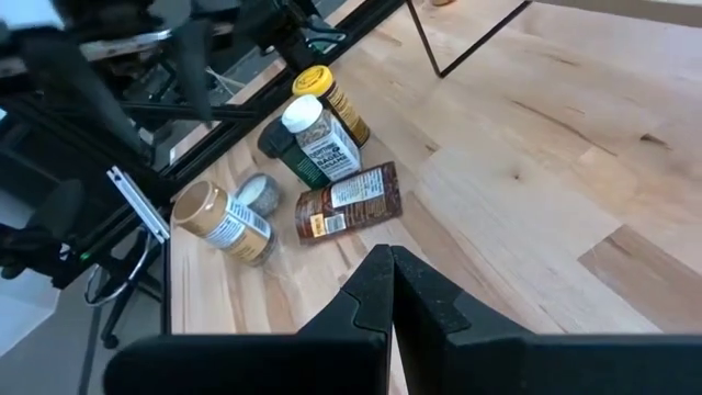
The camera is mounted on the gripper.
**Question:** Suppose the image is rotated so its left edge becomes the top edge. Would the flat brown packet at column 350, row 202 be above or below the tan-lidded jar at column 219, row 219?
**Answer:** below

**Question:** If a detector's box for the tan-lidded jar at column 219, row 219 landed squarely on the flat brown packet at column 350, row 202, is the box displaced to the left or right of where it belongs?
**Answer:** right

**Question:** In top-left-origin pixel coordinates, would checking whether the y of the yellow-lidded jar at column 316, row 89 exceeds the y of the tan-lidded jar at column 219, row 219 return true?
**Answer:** no

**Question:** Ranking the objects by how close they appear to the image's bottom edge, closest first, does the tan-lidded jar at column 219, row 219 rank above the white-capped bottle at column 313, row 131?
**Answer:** yes

